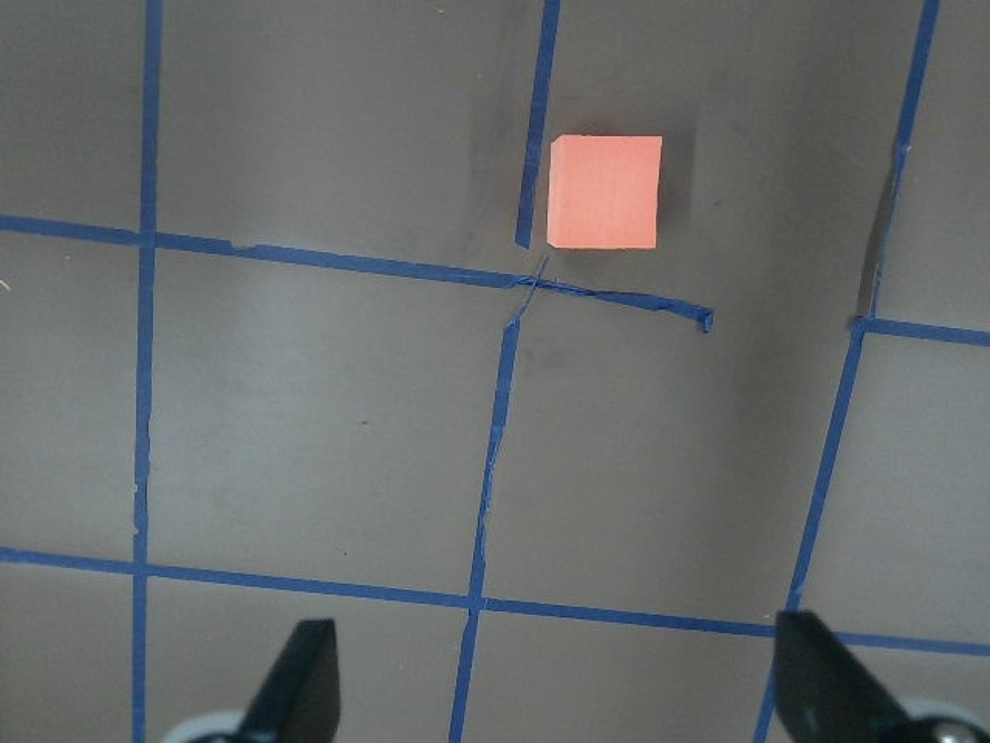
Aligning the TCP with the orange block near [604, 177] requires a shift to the right.
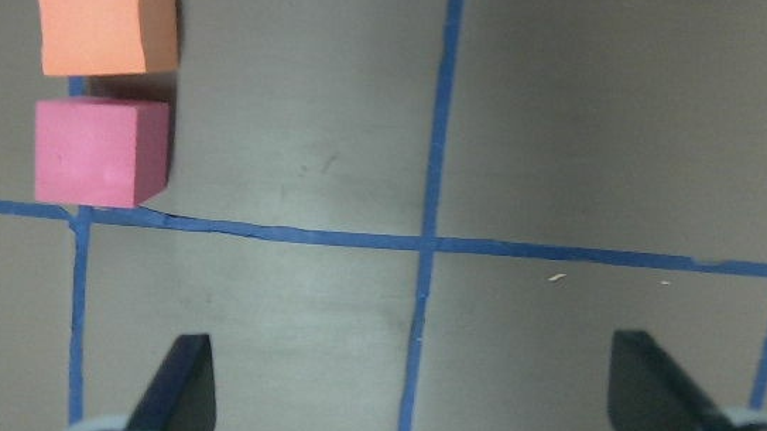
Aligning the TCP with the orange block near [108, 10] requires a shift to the left.
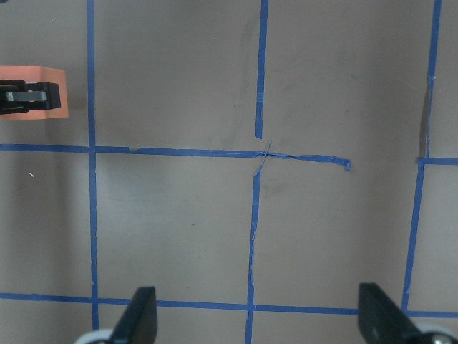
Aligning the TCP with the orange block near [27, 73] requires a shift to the left.
